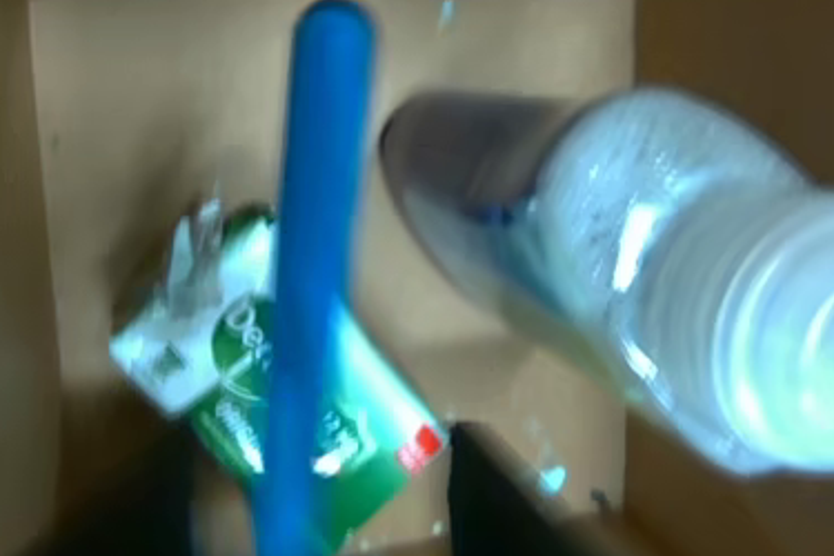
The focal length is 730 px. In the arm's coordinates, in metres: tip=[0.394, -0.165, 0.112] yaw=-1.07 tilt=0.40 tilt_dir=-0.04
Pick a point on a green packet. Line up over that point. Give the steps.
Green packet: at (192, 345)
Where the gripper would land: (246, 285)
Offset right in the image ≈ -0.013 m
Offset up in the image ≈ -0.015 m
Image right, in the arm's axes = (cos(yaw), sin(yaw)) = (cos(-1.07), sin(-1.07)) = (0.480, -0.877)
Image up, in the arm's axes = (-sin(yaw), cos(yaw)) = (0.877, 0.480)
Move = offset right * image right + offset up * image up = -0.013 * (0.480, -0.877) + (-0.015) * (0.877, 0.480) = (-0.019, 0.004) m
New position = tip + move = (0.394, -0.165) + (-0.019, 0.004) = (0.375, -0.161) m
Length of the move = sqrt((-0.019)^2 + 0.004^2) = 0.019 m
Lined up before the move (within 0.02 m)? 0.019 < 0.02, so yes
